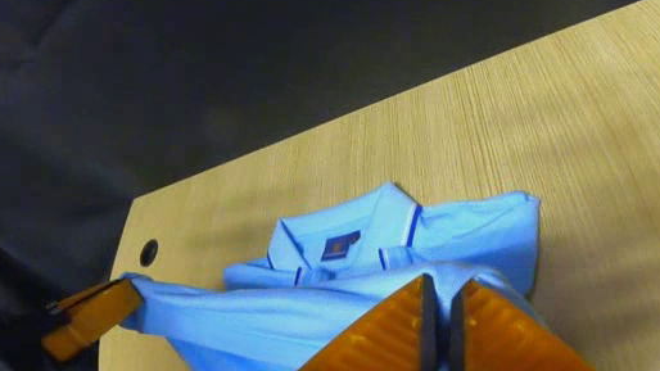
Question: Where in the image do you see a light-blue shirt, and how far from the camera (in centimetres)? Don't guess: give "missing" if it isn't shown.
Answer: x=380, y=241, 32.4 cm

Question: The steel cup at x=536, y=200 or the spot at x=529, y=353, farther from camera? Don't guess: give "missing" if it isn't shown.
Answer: missing

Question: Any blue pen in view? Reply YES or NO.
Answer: NO.

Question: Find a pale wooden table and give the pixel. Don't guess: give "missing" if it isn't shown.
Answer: x=637, y=171

